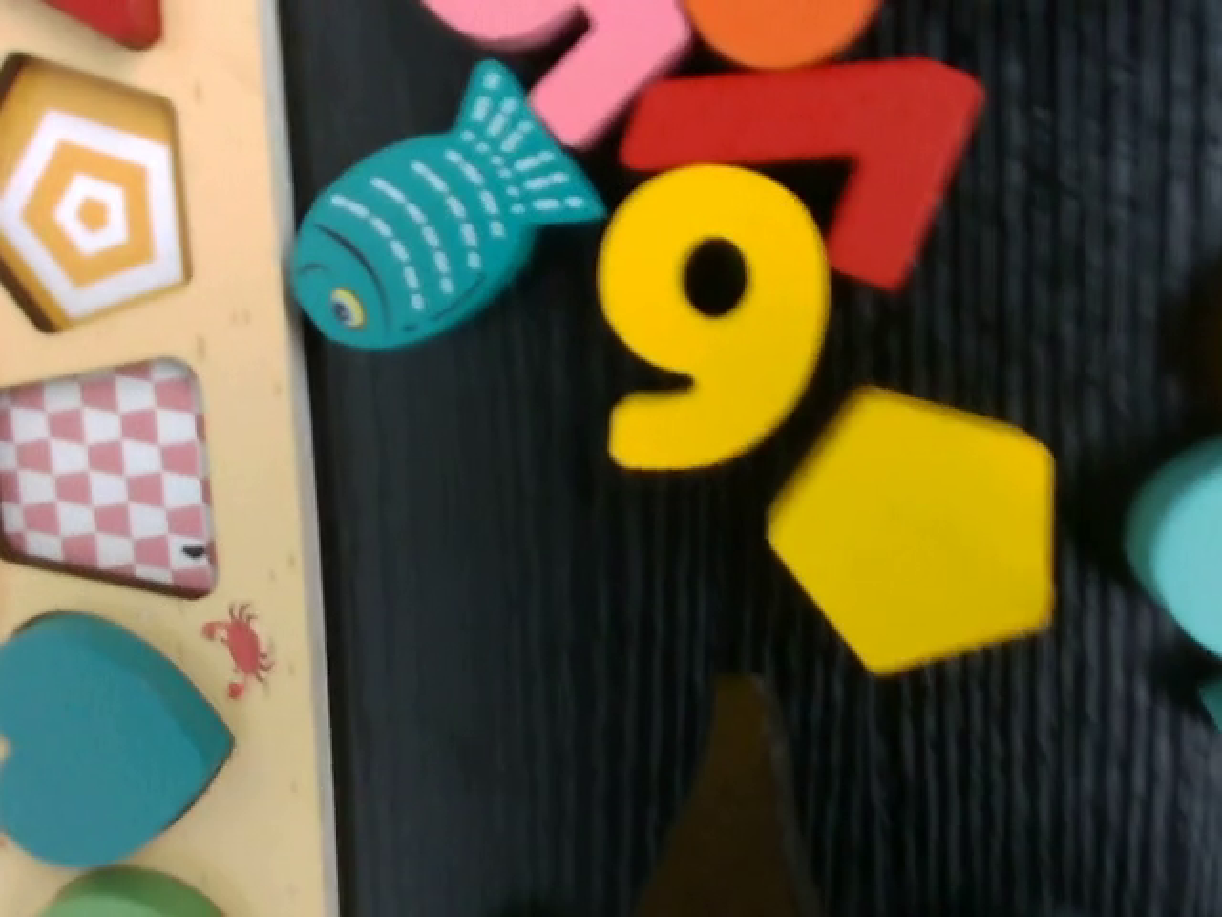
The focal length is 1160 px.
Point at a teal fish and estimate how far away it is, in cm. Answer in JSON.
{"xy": [428, 232], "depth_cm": 14.5}
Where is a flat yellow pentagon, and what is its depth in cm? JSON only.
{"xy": [919, 524], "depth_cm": 14.3}
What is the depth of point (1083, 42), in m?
0.141
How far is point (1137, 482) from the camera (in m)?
0.149
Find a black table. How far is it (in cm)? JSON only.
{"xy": [518, 629], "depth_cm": 16.5}
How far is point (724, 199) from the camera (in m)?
0.139
